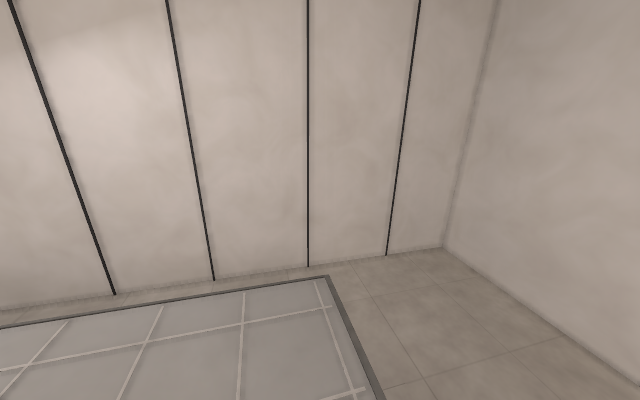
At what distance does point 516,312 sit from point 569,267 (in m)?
0.466

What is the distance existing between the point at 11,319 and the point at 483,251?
11.615 ft

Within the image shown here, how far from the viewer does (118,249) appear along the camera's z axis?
5.446 ft

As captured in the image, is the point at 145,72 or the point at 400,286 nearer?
the point at 145,72

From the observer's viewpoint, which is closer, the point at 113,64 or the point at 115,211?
the point at 113,64

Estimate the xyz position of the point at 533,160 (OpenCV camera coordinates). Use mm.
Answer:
(1486, -275, 1601)

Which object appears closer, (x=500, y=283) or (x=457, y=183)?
(x=500, y=283)

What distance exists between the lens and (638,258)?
118.0 centimetres

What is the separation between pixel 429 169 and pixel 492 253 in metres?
0.875

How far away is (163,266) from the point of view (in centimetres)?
178.6

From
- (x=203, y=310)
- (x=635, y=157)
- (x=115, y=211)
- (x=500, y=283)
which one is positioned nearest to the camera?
(x=203, y=310)

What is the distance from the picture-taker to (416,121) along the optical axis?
6.304ft

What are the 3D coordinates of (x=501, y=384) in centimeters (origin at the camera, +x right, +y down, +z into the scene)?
(95.3, 96.8, 120.7)

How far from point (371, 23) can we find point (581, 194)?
5.595 ft

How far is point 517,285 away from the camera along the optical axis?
176.2 cm

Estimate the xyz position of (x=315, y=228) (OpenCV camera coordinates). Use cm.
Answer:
(-3.9, 25.0, 201.7)

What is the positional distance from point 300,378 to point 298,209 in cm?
141.8

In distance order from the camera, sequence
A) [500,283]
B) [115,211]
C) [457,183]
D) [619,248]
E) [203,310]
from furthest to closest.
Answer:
[457,183], [500,283], [115,211], [619,248], [203,310]

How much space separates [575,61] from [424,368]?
1.985m

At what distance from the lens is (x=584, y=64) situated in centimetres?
132.1

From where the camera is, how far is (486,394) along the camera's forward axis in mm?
1162

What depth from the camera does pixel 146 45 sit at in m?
1.327

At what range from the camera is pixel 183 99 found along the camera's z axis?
144.4 centimetres
